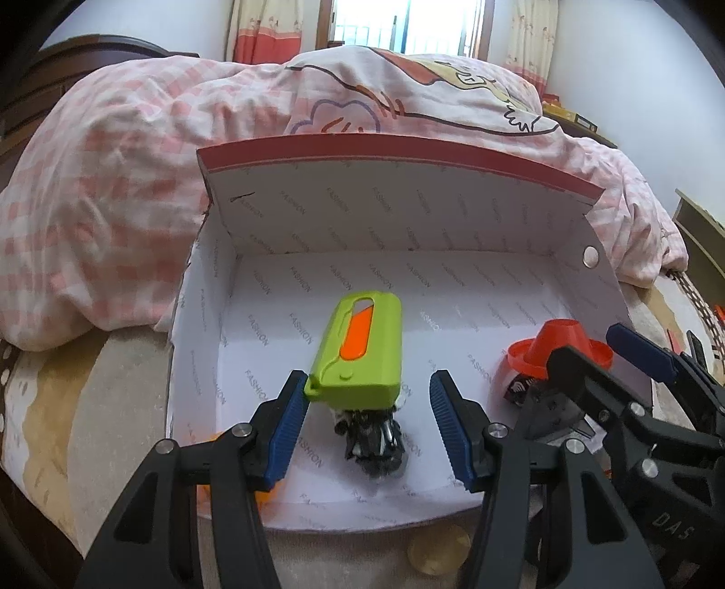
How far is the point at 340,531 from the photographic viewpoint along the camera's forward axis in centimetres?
7.5

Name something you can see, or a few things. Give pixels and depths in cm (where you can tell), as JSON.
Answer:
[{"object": "white cardboard box", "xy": [408, 217], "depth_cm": 17.6}, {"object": "green utility knife", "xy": [358, 354], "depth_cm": 11.6}, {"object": "round yellowish disc", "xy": [437, 551]}]

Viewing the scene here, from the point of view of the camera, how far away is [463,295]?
7.38 inches

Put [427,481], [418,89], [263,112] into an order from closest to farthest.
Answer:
[427,481]
[263,112]
[418,89]

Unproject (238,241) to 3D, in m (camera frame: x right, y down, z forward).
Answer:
(-0.089, -0.042, 0.172)

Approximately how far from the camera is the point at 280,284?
17.7cm

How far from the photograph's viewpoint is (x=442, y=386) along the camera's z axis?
0.103 metres

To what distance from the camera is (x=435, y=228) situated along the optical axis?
0.187 metres

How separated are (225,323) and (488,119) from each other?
10.27 inches

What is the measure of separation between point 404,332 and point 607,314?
0.543ft

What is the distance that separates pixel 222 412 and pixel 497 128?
29.0 centimetres

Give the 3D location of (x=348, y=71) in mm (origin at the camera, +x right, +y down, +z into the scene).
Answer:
(-16, -190, 168)

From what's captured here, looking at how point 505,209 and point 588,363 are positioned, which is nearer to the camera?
point 588,363

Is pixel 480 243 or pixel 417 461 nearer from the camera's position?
pixel 417 461

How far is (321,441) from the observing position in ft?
0.434

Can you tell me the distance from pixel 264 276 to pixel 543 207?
0.207m

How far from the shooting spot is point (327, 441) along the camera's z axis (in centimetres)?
13.3

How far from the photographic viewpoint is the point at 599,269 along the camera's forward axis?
0.164 metres
